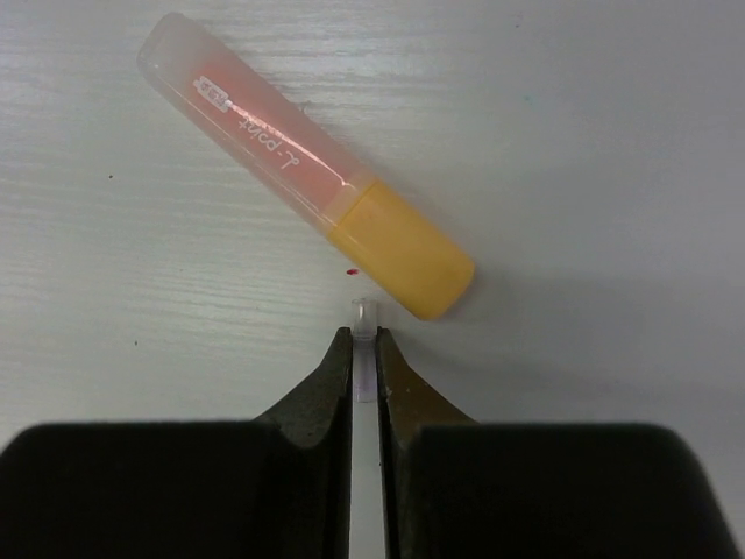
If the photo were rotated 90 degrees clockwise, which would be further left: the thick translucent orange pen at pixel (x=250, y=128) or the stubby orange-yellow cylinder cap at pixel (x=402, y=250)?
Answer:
the stubby orange-yellow cylinder cap
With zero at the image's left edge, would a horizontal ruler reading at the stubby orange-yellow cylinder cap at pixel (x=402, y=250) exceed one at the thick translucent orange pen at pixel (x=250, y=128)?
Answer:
yes
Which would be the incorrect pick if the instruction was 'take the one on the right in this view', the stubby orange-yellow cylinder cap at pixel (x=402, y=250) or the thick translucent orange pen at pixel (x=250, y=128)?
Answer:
the thick translucent orange pen
